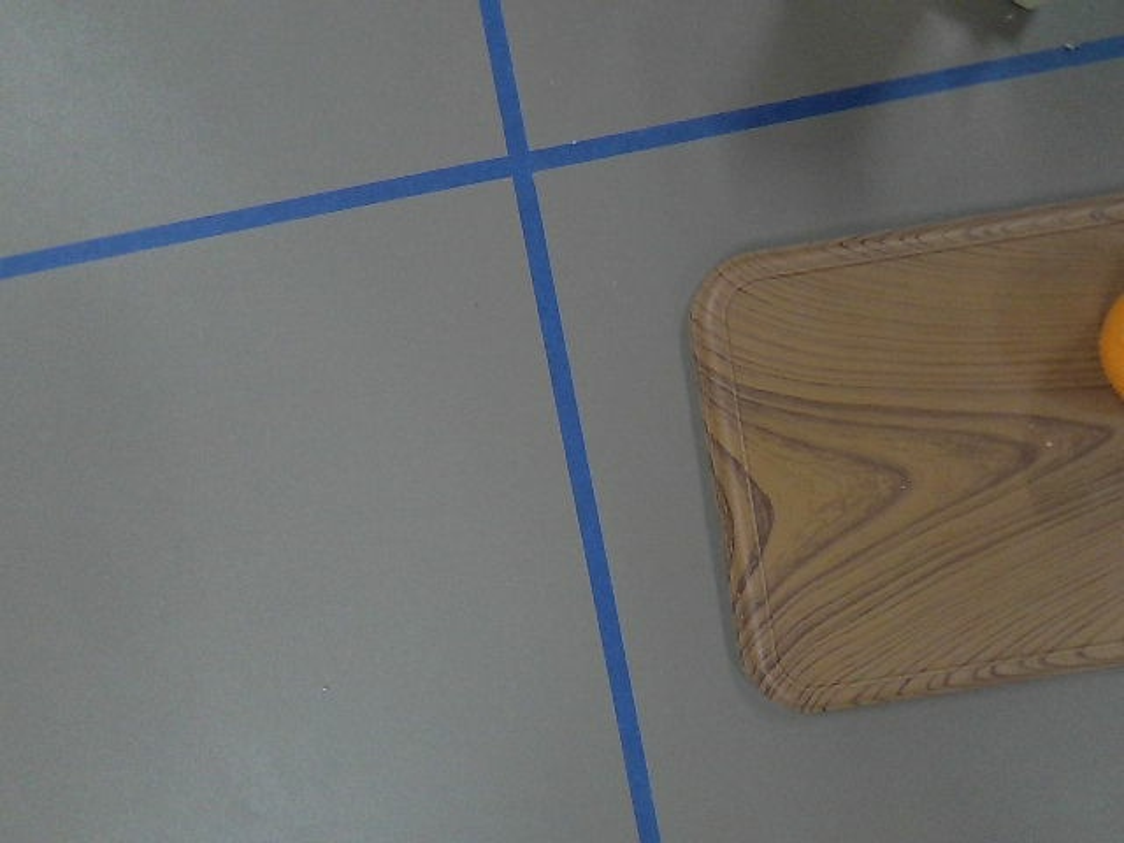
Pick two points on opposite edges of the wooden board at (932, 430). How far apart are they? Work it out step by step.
Actual size ≈ 21.5 cm
Edge pixels: (901, 232), (973, 686)
Size in the image = √((973 - 901)² + (686 - 232)²) = 460 px
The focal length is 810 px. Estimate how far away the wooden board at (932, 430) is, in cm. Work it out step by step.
Distance from the camera = focal length × actual size / size in the image = 810 × 21.5 / 460 = 37.9 cm
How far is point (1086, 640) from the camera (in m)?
0.380
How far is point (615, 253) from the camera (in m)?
0.391
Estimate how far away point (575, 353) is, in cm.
39.4
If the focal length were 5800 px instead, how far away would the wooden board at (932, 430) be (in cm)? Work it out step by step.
Distance from the camera = focal length × actual size / size in the image = 5800 × 21.5 / 460 = 271.1 cm
